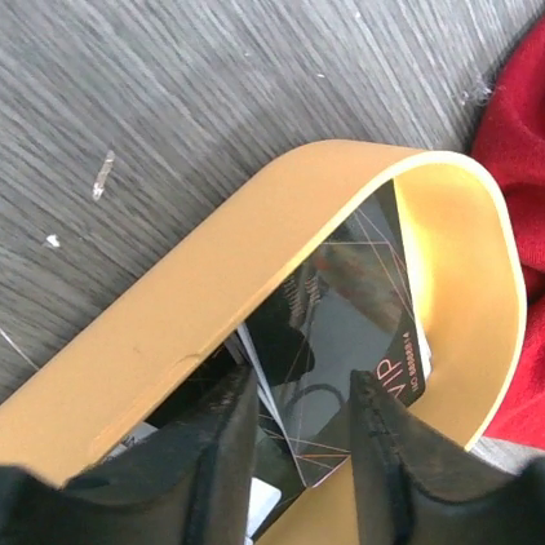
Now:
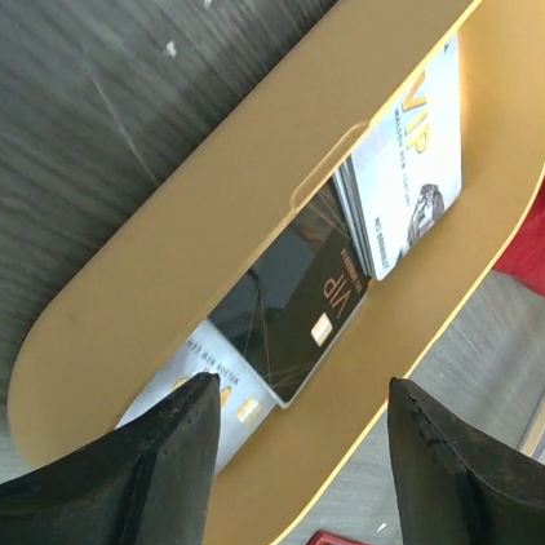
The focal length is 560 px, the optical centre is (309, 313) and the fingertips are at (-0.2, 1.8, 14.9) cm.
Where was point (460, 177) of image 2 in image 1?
[429, 355]
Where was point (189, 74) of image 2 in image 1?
[77, 263]
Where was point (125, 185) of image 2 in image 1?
[1, 377]
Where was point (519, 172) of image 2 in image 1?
[487, 352]
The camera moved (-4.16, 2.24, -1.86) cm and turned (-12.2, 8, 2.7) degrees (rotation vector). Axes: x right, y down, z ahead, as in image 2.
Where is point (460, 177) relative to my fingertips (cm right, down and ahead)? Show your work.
Same point in image 1: (429, 355)
Lens distortion: small
Corrected for the turn = (429, 355) rotated by (12.2, -8, -2.7) degrees = (348, 232)
Disparity in x = 348 − 460 = -112 px
Pixels from centre = 348 − 309 = 39 px
Depth = (focal length × move right − pixels from centre × move ahead) ÷ disparity = (560 × (-4.16) − 39 × (-1.86)) ÷ (-112) = (-2329.6 − (-72.54)) ÷ (-112) = -2257.06 ÷ (-112) = 20.2 cm
Right of the camera = (x − centre x) × depth ÷ focal length = (460 − 309) × 20.2 ÷ 560 = 5.4 cm
Down from the camera = (y − centre y) × depth ÷ focal length = (177 − 313) × 20.2 ÷ 560 = -4.9 cm
Offset = (right, down, depth) − fingertips = (5.4, -4.9, 20.2) − (-0.2, 1.8, 14.9) = (5.6, -6.7, 5.3) cm
Would closing now pinch that exact spot? no
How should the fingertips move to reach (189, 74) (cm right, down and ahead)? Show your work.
Same point in image 1: (77, 263)
Lens distortion: small
Corrected for the turn = (77, 263) rotated by (12.2, -8, -2.7) degrees = (-39, 144)
Disparity in x = -39 − 189 = -228 px
Pixels from centre = -39 − 309 = -348 px
Depth = (focal length × move right − pixels from centre × move ahead) ÷ disparity = (560 × (-4.16) − (-348) × (-1.86)) ÷ (-228) = (-2329.6 − 647.28) ÷ (-228) = -2976.88 ÷ (-228) = 13.1 cm
Right of the camera = (x − centre x) × depth ÷ focal length = (189 − 309) × 13.1 ÷ 560 = -2.8 cm
Down from the camera = (y − centre y) × depth ÷ focal length = (74 − 313) × 13.1 ÷ 560 = -5.6 cm
Offset = (right, down, depth) − fingertips = (-2.8, -5.6, 13.1) − (-0.2, 1.8, 14.9) = (-2.6, -7.4, -1.8) cm
Would closing now pinch that exact spot? no
